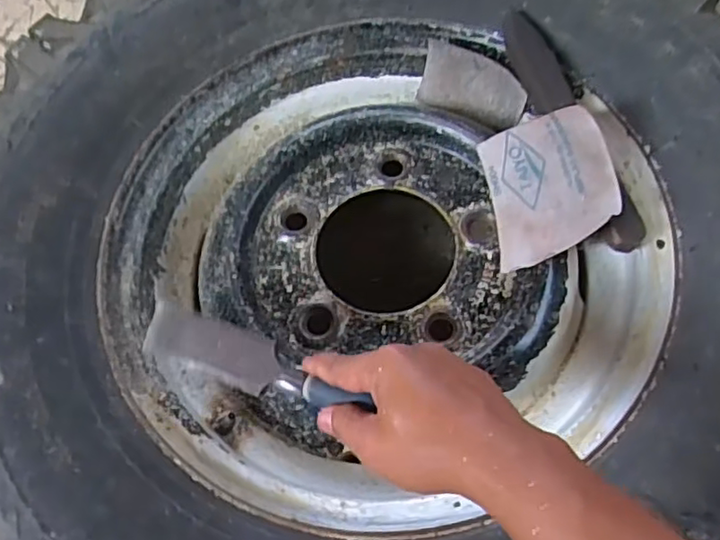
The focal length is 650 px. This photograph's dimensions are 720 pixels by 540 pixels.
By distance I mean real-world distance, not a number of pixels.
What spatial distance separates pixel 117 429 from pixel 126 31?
0.350m

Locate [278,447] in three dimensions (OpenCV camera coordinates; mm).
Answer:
(-63, 137, 497)

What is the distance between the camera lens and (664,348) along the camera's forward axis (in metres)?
0.452

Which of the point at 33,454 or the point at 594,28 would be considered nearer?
the point at 33,454

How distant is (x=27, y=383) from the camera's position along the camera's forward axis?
0.455 metres

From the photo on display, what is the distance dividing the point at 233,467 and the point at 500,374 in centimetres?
20.3

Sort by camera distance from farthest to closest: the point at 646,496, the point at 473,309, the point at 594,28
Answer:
the point at 594,28, the point at 473,309, the point at 646,496

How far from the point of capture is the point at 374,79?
635 mm

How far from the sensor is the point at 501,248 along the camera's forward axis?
52.6cm

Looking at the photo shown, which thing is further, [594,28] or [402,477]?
[594,28]

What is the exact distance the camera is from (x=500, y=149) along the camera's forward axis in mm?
540

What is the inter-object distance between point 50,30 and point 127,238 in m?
0.226

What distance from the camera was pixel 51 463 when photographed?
42.8 centimetres

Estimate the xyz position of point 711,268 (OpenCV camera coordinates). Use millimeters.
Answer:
(256, -1, 463)

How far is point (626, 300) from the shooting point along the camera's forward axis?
0.505m

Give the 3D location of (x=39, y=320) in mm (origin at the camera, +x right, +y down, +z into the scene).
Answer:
(-232, 37, 481)

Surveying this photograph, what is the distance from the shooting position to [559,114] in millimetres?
503

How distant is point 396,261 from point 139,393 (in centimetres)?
31.1

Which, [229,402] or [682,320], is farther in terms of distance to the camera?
[229,402]

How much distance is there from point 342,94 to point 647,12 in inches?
10.90

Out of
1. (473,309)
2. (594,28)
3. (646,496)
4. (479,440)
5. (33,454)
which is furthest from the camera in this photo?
(594,28)

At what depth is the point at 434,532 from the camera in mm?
413

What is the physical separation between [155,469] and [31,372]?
0.367ft
